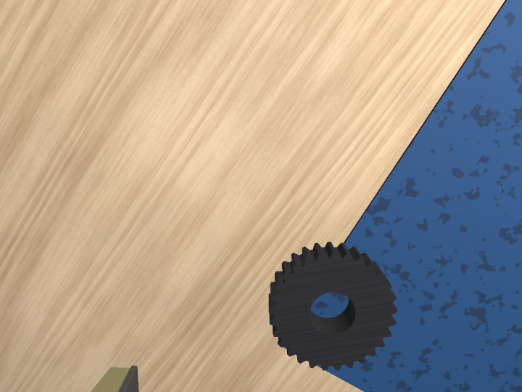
Looking through the camera, the gear seen at (340, 329) is about 5 in away.
The distance between the camera and pixel (126, 25) comes out to 5 in.
Depth-wise, of pixel (181, 10) and pixel (196, 349), the nearer is pixel (181, 10).
The z-distance from the camera to pixel (494, 200) is 5 in.
Pixel (339, 139) sits 5 in from the camera.
In this image, the depth of pixel (45, 228) is roughly 5 in.
The picture puts pixel (318, 115) at a depth of 5 in.
